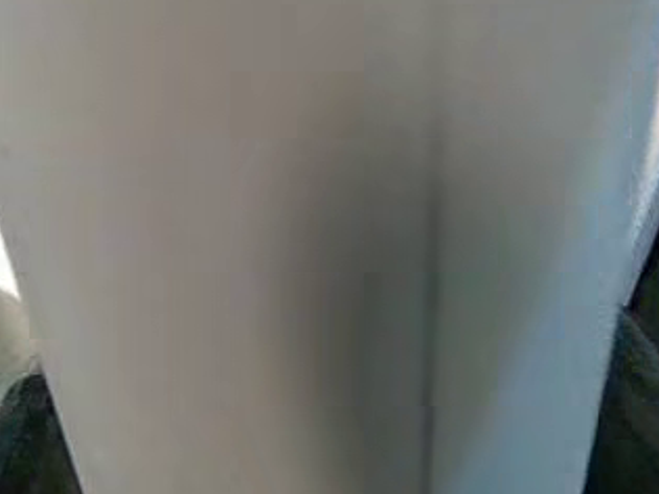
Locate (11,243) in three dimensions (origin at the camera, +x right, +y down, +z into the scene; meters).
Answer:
(-0.021, 0.000, 0.055)

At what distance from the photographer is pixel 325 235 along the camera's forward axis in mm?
51

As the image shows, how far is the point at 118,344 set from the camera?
2.05 inches

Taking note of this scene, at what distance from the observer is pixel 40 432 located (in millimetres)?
64

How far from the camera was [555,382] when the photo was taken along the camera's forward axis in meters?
0.057

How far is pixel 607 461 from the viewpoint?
64 mm

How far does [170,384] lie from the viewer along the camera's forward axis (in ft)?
0.170

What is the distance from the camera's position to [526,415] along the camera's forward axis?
0.056m

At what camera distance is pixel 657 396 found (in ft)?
0.220

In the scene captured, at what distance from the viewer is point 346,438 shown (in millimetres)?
52
